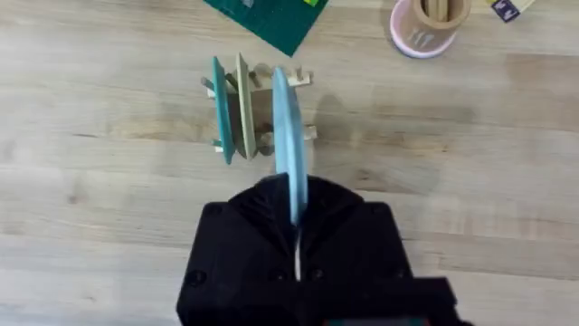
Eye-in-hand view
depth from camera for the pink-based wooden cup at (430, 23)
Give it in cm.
33.6 cm.

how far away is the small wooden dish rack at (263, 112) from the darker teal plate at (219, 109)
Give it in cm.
12.1 cm.

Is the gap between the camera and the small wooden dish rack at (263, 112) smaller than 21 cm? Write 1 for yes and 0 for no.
0

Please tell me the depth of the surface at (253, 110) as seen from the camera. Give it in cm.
41.6 cm.

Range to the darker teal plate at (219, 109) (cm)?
29.7 cm.

